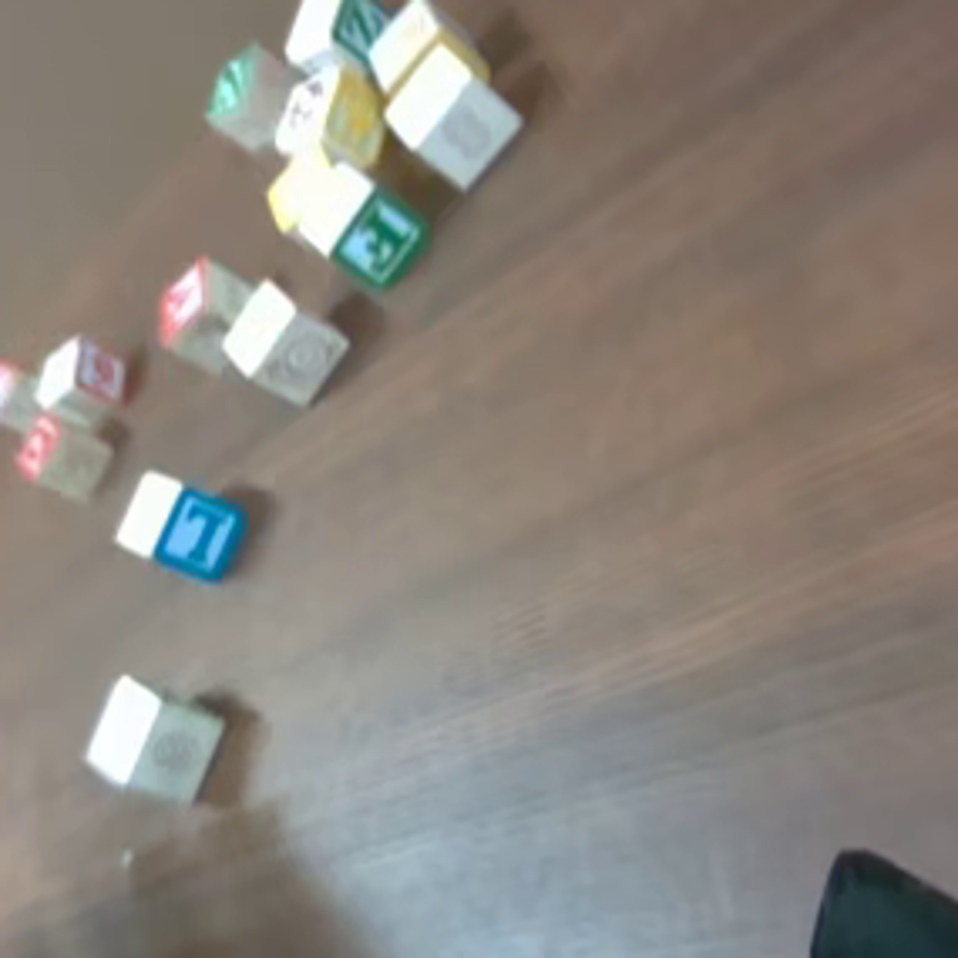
### Placing a thin print of this photo face down on a lightbox and looking down through the paper, which side would the blue-sided cube seen at (183, 526) appear on: right or left?
right

### If your eyes travel up the frame, which of the blue-sided cube seen at (183, 526) or the pale wooden cube seen at (287, 347) is the final one they meet?
the pale wooden cube

